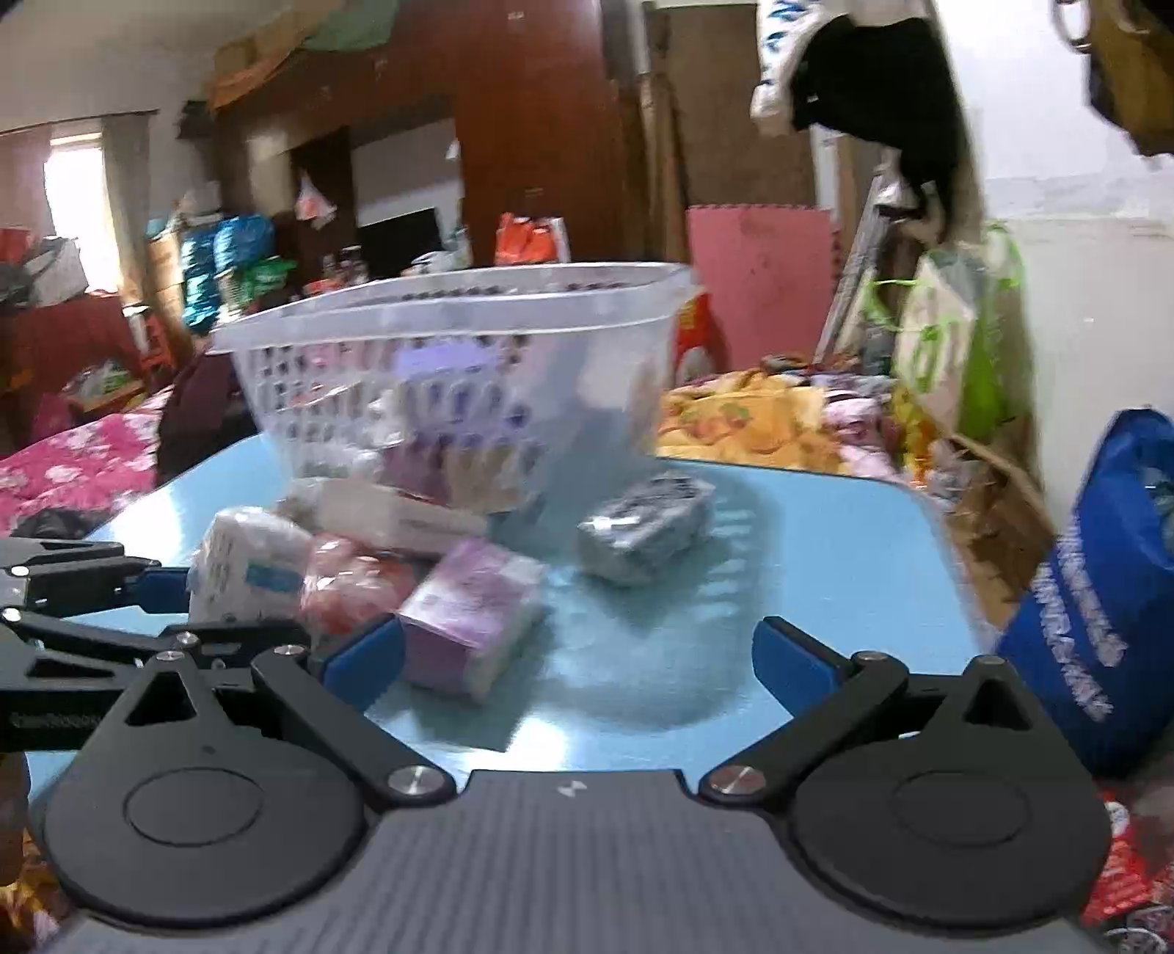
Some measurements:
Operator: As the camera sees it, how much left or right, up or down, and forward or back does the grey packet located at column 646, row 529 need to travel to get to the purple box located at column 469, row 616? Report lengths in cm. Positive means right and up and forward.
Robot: [-6.8, -2.7, -5.2]
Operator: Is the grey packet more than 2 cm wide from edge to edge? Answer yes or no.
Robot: Yes.
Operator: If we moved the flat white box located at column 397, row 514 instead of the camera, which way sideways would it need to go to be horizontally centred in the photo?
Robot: right
